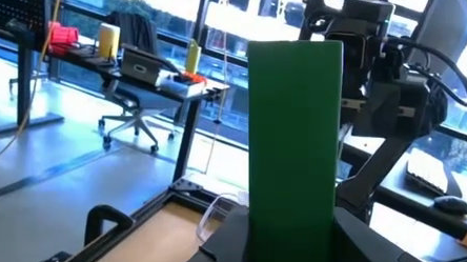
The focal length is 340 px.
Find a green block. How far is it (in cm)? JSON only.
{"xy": [291, 162], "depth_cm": 9.0}
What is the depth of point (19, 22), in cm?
194.6
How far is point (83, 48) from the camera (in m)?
2.161
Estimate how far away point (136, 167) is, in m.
2.684
